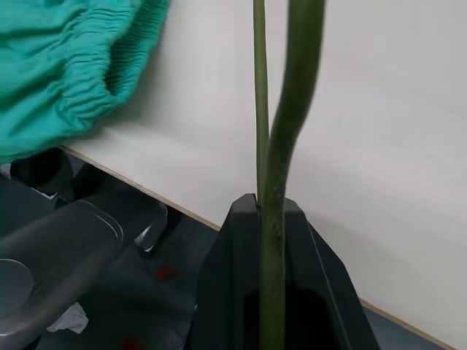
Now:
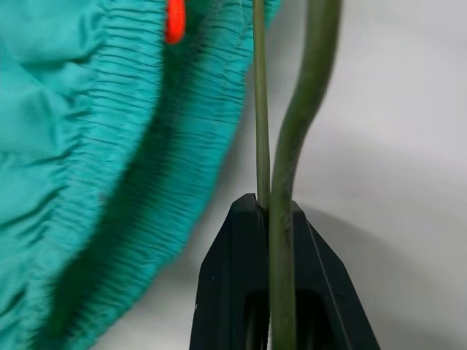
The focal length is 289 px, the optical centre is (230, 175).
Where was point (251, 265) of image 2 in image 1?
on the gripper
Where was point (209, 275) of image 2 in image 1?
on the gripper
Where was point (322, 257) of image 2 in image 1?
on the gripper
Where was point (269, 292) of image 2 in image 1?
on the gripper
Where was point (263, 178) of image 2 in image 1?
on the gripper
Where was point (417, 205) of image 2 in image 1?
out of view
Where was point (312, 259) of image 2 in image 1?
on the gripper
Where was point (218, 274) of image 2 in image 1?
on the gripper
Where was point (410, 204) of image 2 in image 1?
out of view
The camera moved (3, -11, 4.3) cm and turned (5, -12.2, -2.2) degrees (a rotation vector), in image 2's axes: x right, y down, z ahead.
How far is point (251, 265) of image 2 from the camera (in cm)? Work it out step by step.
Match in image 1: it moves with the camera, so can't triangulate
Depth: about 6.3 cm
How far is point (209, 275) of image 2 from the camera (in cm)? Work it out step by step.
Match in image 1: it moves with the camera, so can't triangulate
Depth: about 6.3 cm
